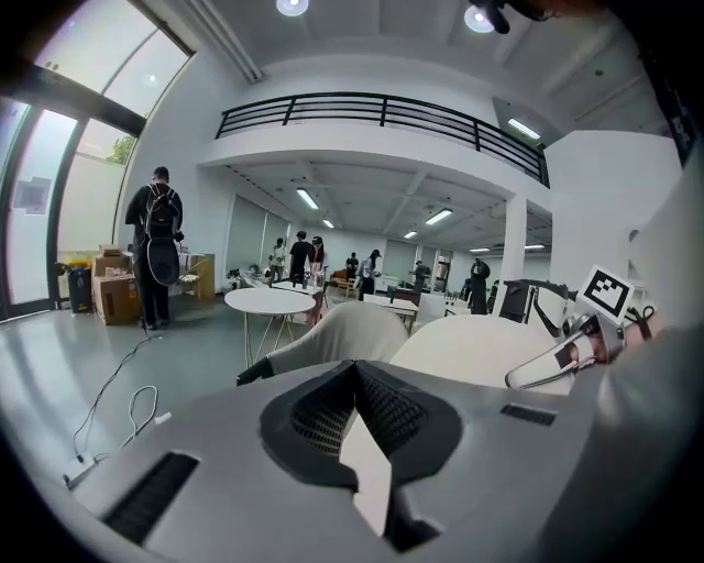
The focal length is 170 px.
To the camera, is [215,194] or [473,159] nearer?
[473,159]

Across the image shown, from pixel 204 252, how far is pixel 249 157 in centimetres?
202.7

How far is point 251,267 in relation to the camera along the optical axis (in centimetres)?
441.4

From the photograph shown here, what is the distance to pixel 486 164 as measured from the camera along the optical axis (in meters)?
1.617

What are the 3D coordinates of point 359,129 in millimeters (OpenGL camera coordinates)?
(96, 1977, -1710)

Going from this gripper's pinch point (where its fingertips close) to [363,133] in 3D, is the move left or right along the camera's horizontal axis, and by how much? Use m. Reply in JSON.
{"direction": "right", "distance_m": 0.143}

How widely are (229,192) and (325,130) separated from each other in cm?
263.8

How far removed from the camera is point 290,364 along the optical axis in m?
0.455

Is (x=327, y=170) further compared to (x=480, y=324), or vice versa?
(x=327, y=170)

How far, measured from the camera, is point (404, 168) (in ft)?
7.560

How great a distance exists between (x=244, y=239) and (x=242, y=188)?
130.7 centimetres

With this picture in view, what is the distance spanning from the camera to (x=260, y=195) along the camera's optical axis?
395.5 centimetres

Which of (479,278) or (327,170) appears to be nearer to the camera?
(479,278)

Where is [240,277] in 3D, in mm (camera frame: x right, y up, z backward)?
(-2800, 97, -3738)

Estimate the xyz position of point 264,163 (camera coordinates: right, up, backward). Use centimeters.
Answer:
(-163.7, 222.8, -253.2)

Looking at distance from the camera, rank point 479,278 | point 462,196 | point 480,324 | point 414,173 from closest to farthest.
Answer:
point 480,324
point 479,278
point 414,173
point 462,196

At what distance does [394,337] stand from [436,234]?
482.0 cm

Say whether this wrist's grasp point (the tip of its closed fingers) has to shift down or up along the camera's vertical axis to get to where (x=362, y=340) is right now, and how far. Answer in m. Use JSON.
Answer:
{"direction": "down", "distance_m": 0.148}

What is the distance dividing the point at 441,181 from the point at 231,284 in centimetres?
484.3

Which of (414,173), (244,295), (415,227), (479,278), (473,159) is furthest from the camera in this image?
(415,227)

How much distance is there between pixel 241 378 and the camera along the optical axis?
0.306 m

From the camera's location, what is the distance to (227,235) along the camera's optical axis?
3.195 m

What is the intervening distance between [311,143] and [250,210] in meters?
3.018

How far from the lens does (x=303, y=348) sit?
488mm

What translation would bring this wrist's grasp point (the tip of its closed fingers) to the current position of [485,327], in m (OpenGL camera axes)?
(0.183, -0.012, -0.086)

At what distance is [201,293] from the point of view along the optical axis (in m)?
2.701

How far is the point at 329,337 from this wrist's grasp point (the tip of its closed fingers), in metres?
0.460
